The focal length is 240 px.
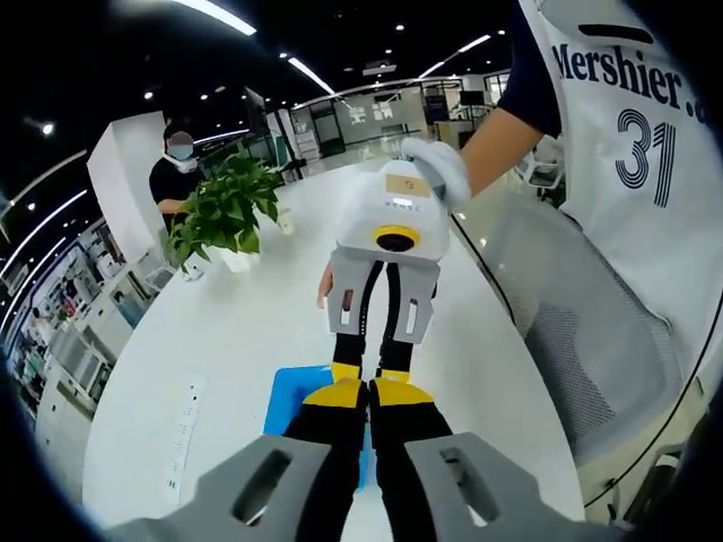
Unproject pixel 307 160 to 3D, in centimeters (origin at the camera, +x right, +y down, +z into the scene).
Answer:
(-158.9, -304.5, 591.6)

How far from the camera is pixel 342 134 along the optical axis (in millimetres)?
5506

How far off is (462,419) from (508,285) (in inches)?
10.17

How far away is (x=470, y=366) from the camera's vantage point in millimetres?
290

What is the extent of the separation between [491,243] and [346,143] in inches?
245.86

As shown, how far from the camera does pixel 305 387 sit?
0.318 metres

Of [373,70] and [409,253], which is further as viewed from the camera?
[373,70]

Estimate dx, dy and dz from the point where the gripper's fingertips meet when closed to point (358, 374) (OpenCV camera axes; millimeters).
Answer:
(-9, 15, 45)

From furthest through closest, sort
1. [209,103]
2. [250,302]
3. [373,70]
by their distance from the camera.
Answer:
[373,70] → [209,103] → [250,302]

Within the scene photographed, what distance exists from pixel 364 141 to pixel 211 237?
19.942 feet

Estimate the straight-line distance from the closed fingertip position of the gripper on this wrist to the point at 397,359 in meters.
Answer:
0.051

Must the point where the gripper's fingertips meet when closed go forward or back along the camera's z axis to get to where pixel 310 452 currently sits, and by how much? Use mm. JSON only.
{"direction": "back", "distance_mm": 66}

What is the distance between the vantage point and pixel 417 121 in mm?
5141

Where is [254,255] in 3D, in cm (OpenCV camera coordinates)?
(-35.0, -5.1, 69.6)

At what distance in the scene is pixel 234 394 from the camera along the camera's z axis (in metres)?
0.330

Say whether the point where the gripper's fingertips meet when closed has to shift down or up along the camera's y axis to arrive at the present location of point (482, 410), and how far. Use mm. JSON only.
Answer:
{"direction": "down", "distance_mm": 114}

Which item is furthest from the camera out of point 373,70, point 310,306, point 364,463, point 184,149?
point 373,70

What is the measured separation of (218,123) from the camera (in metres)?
3.850

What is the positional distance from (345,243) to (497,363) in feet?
0.903

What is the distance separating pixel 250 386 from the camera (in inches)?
13.40

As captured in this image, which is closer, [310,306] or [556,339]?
[556,339]

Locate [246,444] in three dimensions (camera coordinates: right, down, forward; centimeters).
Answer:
(-17.7, 25.6, 25.2)

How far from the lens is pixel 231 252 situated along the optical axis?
64.0 cm

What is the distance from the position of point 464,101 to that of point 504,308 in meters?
5.183

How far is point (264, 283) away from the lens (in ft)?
1.952

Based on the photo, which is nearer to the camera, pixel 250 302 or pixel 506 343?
pixel 506 343

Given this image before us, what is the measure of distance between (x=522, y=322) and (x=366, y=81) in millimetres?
6509
